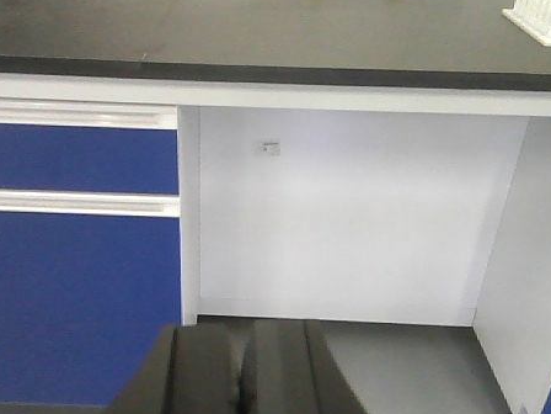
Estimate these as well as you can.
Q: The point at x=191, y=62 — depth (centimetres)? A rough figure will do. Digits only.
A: 82
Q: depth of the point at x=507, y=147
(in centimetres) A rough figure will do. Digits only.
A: 127
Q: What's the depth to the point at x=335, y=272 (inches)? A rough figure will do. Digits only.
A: 56
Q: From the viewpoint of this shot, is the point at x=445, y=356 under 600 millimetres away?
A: No.
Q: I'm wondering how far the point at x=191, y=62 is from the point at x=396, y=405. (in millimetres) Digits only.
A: 820
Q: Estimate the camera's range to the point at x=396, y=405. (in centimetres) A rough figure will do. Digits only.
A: 125
